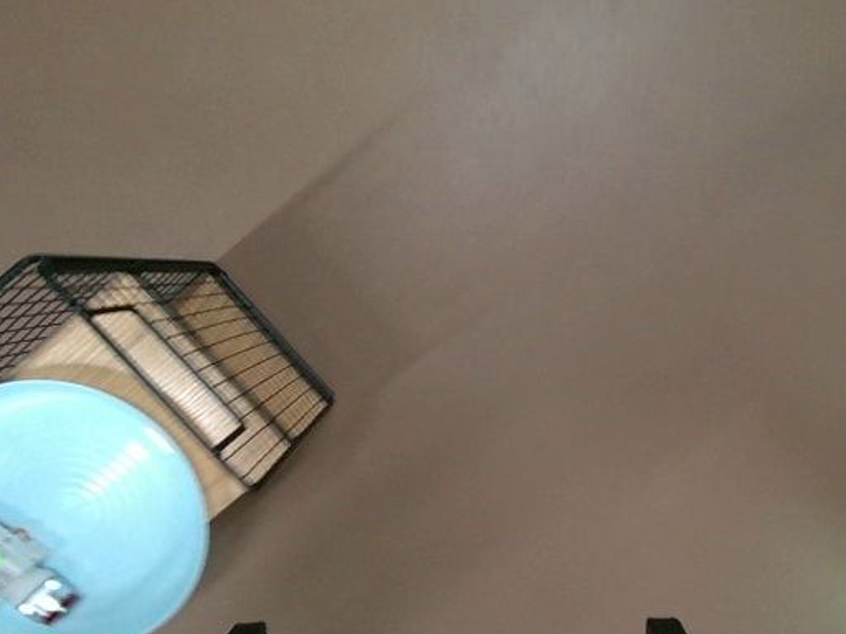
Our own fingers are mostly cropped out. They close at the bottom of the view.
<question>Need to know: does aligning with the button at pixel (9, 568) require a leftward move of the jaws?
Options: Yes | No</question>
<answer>Yes</answer>
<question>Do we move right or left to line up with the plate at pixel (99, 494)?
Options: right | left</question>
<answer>left</answer>
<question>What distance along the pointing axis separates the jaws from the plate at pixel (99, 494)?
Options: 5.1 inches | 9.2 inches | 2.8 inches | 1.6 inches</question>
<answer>9.2 inches</answer>
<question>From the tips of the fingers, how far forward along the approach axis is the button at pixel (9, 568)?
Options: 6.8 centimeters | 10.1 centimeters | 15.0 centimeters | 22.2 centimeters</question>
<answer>22.2 centimeters</answer>
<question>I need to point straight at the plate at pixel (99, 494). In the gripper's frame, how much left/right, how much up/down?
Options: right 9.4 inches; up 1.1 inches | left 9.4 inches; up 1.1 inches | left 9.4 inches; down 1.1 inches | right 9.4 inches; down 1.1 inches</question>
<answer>left 9.4 inches; down 1.1 inches</answer>
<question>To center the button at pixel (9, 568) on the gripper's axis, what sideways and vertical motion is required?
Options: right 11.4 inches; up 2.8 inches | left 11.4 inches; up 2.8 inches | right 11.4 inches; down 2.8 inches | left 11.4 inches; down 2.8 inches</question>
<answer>left 11.4 inches; down 2.8 inches</answer>
